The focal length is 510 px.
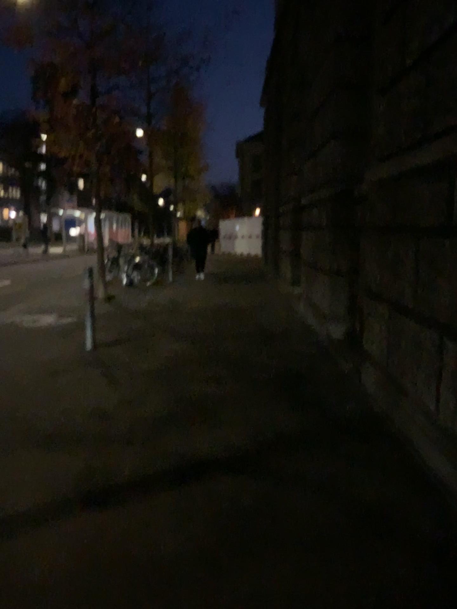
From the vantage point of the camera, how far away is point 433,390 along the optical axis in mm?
2863

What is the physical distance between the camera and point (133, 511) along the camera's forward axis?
2400 mm

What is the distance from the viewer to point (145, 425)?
3.42 m

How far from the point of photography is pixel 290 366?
484 cm

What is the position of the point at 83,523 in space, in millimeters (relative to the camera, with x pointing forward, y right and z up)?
(2299, -649, -1016)

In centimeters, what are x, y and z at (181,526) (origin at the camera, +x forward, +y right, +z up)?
(228, -21, -102)

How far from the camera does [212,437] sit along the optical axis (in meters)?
3.23

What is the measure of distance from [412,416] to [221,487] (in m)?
1.28

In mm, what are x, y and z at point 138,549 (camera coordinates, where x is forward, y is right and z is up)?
(2109, -370, -1040)

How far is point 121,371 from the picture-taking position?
15.6 feet

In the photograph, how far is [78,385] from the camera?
4352mm

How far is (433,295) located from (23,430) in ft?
8.96

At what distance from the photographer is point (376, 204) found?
389 cm

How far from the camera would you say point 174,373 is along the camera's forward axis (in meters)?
4.66

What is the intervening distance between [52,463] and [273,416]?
58.8 inches
